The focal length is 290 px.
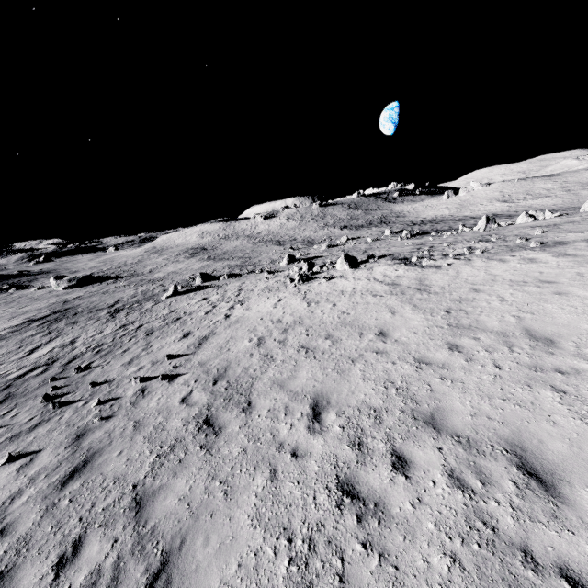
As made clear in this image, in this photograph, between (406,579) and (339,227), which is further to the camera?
(339,227)

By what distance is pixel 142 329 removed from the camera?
19047mm

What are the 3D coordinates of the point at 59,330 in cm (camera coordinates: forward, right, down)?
(2381, -1901, 294)

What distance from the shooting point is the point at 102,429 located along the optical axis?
8406 mm

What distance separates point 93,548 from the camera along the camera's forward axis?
5.00 meters

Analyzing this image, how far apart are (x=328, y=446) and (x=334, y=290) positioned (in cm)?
1121

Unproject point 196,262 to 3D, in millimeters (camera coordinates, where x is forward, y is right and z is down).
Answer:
(57156, -19022, -6162)

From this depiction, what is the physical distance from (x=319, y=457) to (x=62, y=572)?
14.8 feet

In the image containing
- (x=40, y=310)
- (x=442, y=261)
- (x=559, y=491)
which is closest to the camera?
(x=559, y=491)

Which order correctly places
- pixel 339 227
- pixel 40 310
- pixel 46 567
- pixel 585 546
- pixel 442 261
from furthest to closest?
pixel 339 227 > pixel 40 310 > pixel 442 261 > pixel 46 567 > pixel 585 546

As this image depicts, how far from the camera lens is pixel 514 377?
6422 mm

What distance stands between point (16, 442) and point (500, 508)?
12.2 m

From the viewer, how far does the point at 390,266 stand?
18.6 meters

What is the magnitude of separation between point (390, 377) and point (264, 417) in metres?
3.38

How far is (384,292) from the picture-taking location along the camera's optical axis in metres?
13.9

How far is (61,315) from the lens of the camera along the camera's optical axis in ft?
96.8

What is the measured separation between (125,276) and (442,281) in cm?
5740

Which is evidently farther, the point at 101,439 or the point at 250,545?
the point at 101,439

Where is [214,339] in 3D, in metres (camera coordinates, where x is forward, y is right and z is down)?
(13.72, -3.71, 2.12)

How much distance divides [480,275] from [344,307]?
19.3 feet

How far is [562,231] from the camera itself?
14992 millimetres

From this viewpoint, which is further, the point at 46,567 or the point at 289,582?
the point at 46,567

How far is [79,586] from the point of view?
445 cm
